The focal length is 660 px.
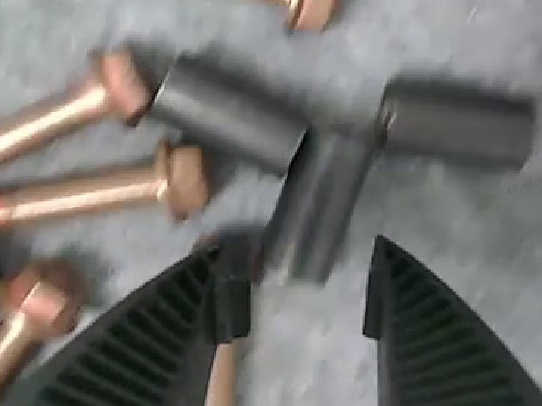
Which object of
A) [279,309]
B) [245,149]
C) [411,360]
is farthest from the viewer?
[279,309]

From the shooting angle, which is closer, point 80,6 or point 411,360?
point 411,360

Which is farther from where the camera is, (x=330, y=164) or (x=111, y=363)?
(x=330, y=164)

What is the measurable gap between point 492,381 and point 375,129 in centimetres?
8.4

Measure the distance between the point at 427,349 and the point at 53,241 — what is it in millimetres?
106

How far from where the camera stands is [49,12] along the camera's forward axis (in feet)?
0.539

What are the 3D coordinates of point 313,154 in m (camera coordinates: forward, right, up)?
(0.156, 0.010, 0.011)

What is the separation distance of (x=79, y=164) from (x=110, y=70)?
0.030 m

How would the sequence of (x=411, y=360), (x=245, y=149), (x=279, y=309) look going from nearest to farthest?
(x=411, y=360) → (x=245, y=149) → (x=279, y=309)

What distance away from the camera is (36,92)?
0.166m

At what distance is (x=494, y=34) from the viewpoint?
0.540 feet

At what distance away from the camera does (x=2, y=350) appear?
0.162 m

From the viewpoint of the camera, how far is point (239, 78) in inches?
6.53

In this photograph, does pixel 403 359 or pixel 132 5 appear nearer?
pixel 403 359

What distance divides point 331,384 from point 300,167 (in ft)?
0.192

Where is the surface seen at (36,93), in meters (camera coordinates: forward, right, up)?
(0.166, -0.058, 0.027)

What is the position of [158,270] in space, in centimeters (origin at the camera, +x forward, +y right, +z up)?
(17.2, -2.8, -1.7)

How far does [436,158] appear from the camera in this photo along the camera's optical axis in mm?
157

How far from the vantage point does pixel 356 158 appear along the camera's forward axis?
0.510ft

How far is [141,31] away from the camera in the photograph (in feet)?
0.540

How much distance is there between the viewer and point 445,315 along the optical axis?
10.7 centimetres

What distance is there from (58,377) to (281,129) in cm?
7.7

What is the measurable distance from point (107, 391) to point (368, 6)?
0.371 ft
